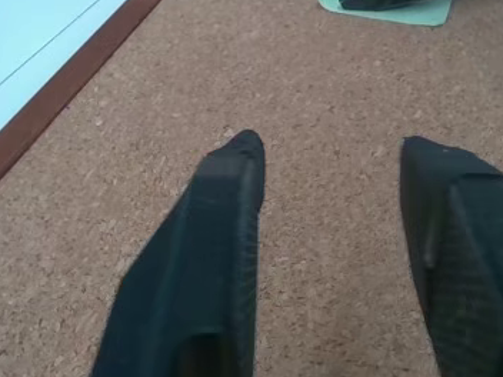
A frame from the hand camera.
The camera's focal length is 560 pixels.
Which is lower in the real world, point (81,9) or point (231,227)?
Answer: point (81,9)
